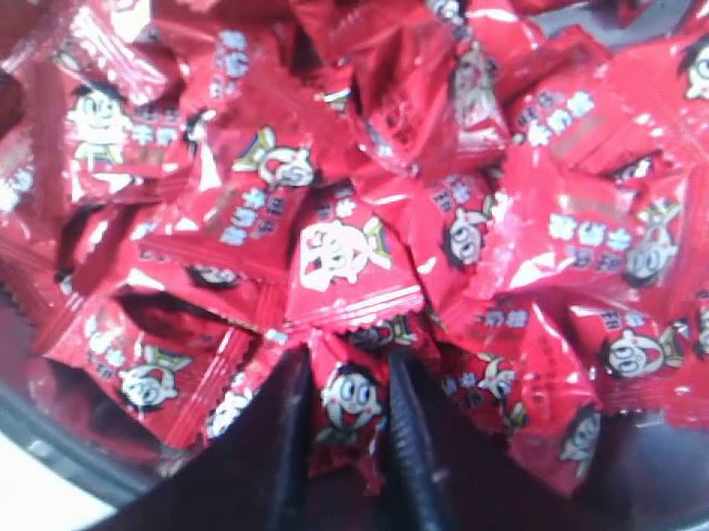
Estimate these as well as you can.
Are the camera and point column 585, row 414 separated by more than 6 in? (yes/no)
no
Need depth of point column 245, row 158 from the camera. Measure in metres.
0.103 m.
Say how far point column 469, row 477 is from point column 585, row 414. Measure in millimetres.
Just about 46 mm.
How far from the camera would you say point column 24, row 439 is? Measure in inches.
Roughly 4.7 in.
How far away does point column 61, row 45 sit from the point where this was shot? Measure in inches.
Its depth is about 4.4 in.
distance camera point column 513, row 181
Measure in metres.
Depth: 0.107 m.
